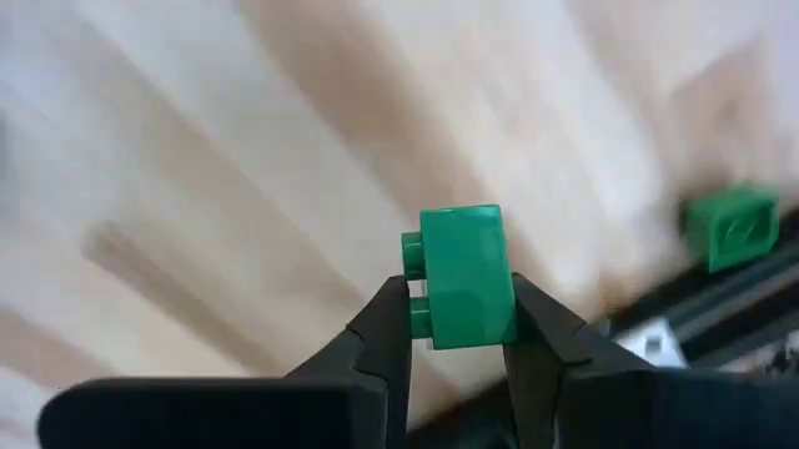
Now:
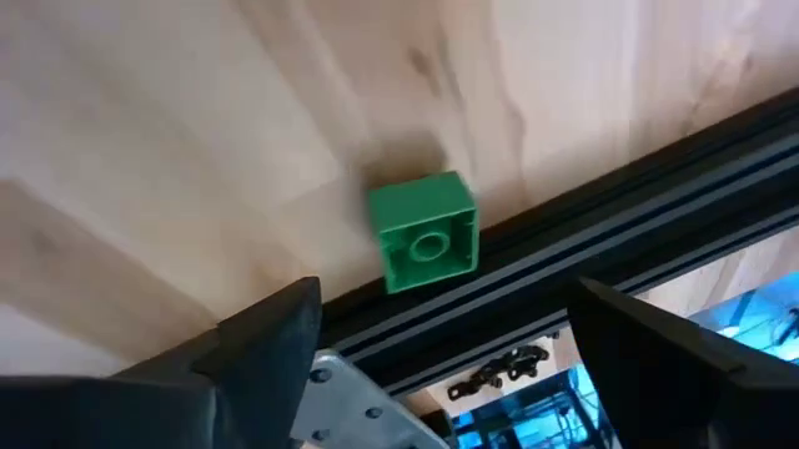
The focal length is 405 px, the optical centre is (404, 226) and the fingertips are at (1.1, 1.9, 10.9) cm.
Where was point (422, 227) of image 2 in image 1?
[734, 218]
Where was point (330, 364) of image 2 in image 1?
[662, 334]
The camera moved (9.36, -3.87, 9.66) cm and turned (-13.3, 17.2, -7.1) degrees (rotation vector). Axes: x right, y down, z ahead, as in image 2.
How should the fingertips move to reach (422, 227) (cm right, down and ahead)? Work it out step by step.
Same point in image 1: (734, 218)
Lens distortion: small
With the camera's turn undone = (734, 218) rotated by (13.3, -17.2, 7.1) degrees = (575, 159)
Parallax in x = 575 − 422 = 153 px
Pixels from centre = 575 − 404 = 171 px
Depth = (focal length × move right − pixels from centre × move ahead) ÷ parallax = (405 × 9.36 − 171 × 9.66) ÷ 153 = (3790.8 − 1651.86) ÷ 153 = 2138.94 ÷ 153 = 14.0 cm
Right of the camera = (x − centre x) × depth ÷ focal length = (422 − 404) × 14.0 ÷ 405 = 0.6 cm
Down from the camera = (y − centre y) × depth ÷ focal length = (227 − 226) × 14.0 ÷ 405 = 0.0 cm
Offset = (right, down, depth) − fingertips = (0.6, 0.0, 14.0) − (1.1, 1.9, 10.9) = (-0.5, -1.9, 3.1) cm
Between the fingers? no
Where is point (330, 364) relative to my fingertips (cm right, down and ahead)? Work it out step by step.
Same point in image 1: (662, 334)
Lens distortion: small
With the camera's turn undone = (662, 334) rotated by (13.3, -17.2, 7.1) degrees = (502, 249)
Parallax in x = 502 − 330 = 172 px
Pixels from centre = 502 − 404 = 98 px
Depth = (focal length × move right − pixels from centre × move ahead) ÷ parallax = (405 × 9.36 − 98 × 9.66) ÷ 172 = (3790.8 − 946.68) ÷ 172 = 2844.12 ÷ 172 = 16.5 cm
Right of the camera = (x − centre x) × depth ÷ focal length = (330 − 404) × 16.5 ÷ 405 = -3.0 cm
Down from the camera = (y − centre y) × depth ÷ focal length = (364 − 226) × 16.5 ÷ 405 = 5.6 cm
Offset = (right, down, depth) − fingertips = (-3.0, 5.6, 16.5) − (1.1, 1.9, 10.9) = (-4.1, 3.7, 5.6) cm
Between the fingers? no
